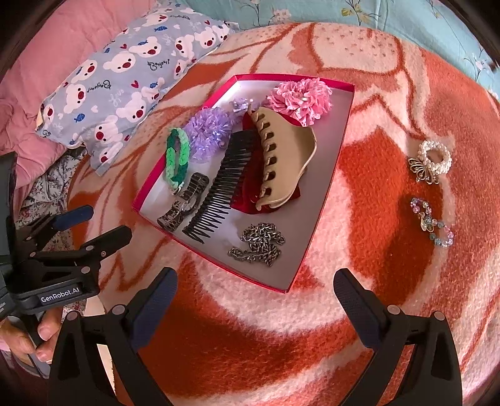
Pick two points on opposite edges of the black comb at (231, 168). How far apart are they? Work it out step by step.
True size ~ 13.3 cm
Endpoints: (195, 240), (252, 129)
Apparent size = sqrt((252 - 195)**2 + (240 - 129)**2) = 125 px
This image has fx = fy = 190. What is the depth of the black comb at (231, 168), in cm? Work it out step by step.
Distance from the camera = focal length * true size / apparent size = 190 * 13.3 / 125 = 20.2 cm
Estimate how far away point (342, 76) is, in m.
0.25
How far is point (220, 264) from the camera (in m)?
0.16
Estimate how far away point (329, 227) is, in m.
0.18
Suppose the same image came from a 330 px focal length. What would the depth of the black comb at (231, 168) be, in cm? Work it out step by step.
Distance from the camera = focal length * true size / apparent size = 330 * 13.3 / 125 = 35.1 cm
